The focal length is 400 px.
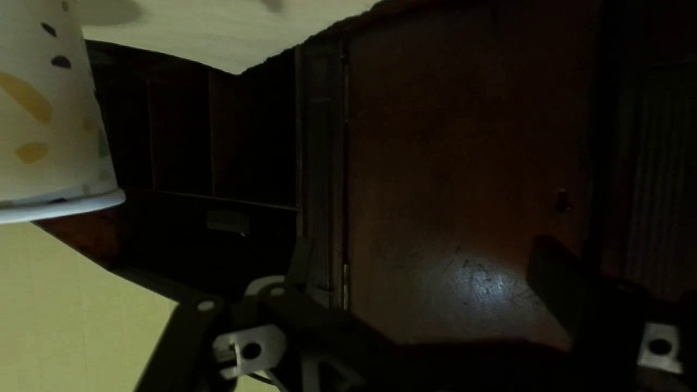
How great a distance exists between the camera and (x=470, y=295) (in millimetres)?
227

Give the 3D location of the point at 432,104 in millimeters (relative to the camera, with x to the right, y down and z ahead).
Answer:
(47, -55, 234)

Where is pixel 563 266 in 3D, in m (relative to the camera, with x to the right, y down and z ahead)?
(0.071, 0.023, 0.135)

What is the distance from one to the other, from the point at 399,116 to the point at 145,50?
0.250 metres

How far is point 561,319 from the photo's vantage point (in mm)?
137

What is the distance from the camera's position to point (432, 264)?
24.2 centimetres

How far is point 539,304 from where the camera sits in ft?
0.660

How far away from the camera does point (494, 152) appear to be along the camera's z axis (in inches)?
8.27

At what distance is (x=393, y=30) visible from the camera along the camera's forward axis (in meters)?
0.249

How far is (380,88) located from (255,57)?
133mm

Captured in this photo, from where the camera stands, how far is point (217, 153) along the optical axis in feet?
1.252

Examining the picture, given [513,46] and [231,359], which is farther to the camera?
[513,46]

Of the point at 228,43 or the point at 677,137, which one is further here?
the point at 228,43

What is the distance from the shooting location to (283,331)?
4.01 inches

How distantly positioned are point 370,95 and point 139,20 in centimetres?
16.4

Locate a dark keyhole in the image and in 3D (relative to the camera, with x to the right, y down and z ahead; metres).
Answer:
[562, 200], at (0.100, 0.001, 0.190)

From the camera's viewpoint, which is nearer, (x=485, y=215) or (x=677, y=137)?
(x=677, y=137)

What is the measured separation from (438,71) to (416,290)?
0.437ft
